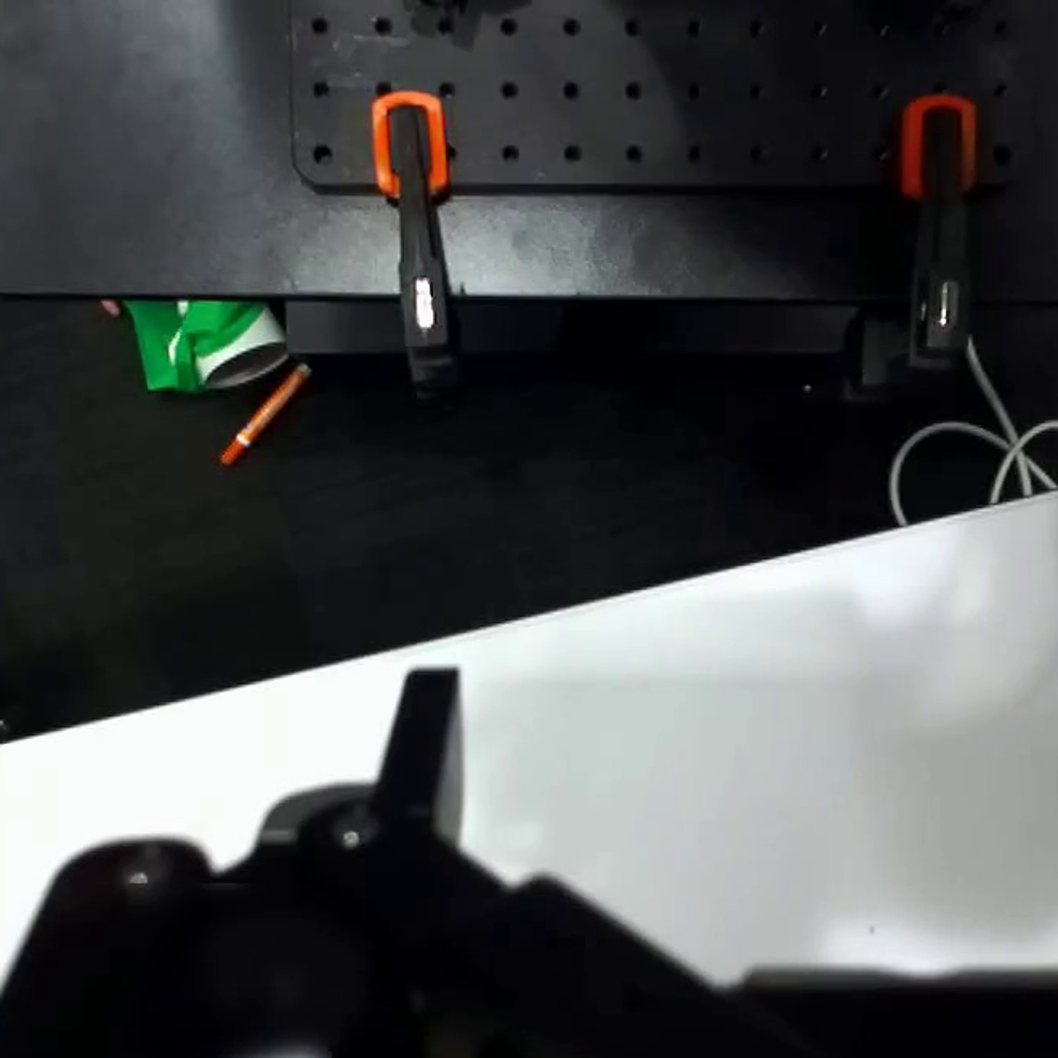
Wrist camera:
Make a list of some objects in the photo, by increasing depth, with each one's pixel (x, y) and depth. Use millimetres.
orange black clamp: [411, 153]; 464 mm
orange black clamp: [938, 149]; 478 mm
black perforated metal plate: [557, 93]; 493 mm

